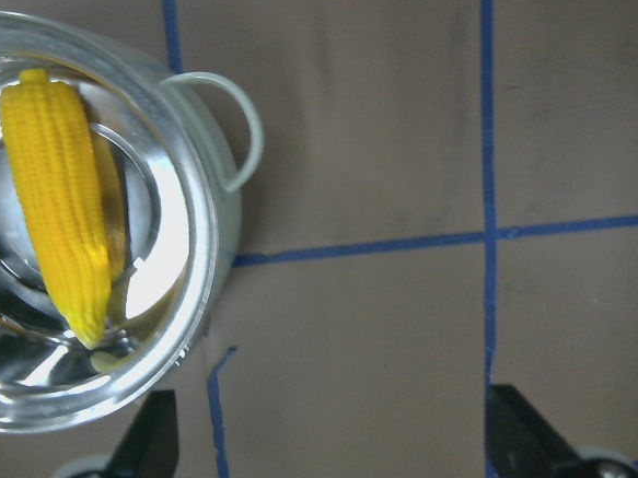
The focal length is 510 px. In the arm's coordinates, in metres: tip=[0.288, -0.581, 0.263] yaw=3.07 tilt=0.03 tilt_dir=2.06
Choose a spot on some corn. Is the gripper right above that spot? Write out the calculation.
Corn: pixel (41, 112)
Where the gripper would land: (300, 248)
Offset right in the image ≈ -0.157 m
Offset up in the image ≈ 0.106 m
Image right, in the arm's axes = (cos(yaw), sin(yaw)) = (cos(3.07), sin(3.07)) = (-0.997, 0.072)
Image up, in the arm's axes = (-sin(yaw), cos(yaw)) = (-0.072, -0.997)
Move = offset right · image right + offset up · image up = -0.157 · (-0.997, 0.072) + 0.106 · (-0.072, -0.997) = (0.149, -0.117) m
Target = tip + move = (0.288, -0.581) + (0.149, -0.117) = (0.437, -0.698) m
Distance to move = √(0.149² + (-0.117)²) = 0.189 m
Lined up (within 0.02 m)? 0.189 ≥ 0.02, so no
